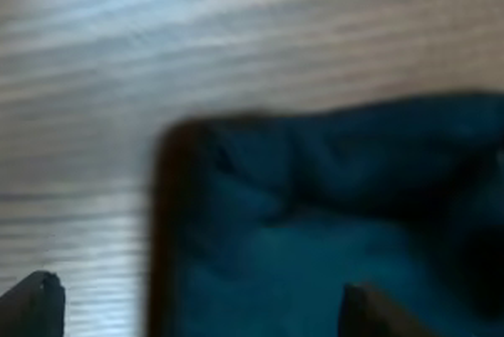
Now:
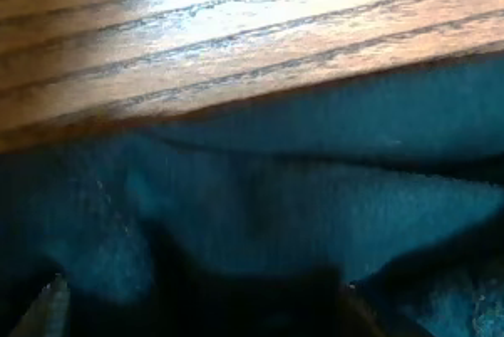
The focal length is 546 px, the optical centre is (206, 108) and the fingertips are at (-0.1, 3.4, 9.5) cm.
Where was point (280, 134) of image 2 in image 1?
[347, 125]
